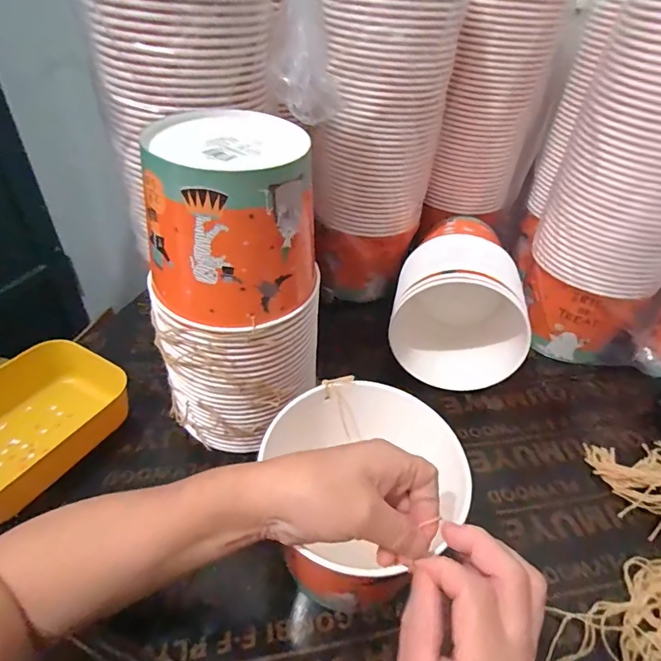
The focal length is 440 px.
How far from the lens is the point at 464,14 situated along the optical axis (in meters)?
0.52

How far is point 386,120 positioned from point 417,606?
1.624 ft

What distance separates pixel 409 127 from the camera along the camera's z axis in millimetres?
537

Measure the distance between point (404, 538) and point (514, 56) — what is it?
0.60 m

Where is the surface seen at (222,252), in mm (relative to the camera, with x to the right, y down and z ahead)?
(-82, -60, 333)

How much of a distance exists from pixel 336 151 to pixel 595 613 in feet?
1.82

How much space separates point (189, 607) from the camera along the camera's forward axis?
39.6 centimetres

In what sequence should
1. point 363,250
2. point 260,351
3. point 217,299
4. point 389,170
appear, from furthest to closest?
1. point 363,250
2. point 389,170
3. point 260,351
4. point 217,299

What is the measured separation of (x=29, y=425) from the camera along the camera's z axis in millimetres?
500

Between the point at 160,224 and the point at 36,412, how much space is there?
1.084ft

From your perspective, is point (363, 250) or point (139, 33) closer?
point (139, 33)

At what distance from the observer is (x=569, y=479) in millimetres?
501

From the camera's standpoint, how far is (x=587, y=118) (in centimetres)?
48.8

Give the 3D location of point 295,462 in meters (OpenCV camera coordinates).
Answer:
(-0.022, 0.083, 0.279)

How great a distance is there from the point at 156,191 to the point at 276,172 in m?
0.09

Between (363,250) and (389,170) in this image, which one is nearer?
(389,170)

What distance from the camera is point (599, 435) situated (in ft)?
1.81

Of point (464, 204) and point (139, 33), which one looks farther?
point (464, 204)

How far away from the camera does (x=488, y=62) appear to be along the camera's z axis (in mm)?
560

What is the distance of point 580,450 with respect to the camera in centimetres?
52.8

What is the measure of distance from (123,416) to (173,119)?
1.072ft

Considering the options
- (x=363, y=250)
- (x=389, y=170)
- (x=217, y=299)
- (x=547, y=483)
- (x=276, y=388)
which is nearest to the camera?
(x=217, y=299)

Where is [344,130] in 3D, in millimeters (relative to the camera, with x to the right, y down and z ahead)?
(17, -248, 538)
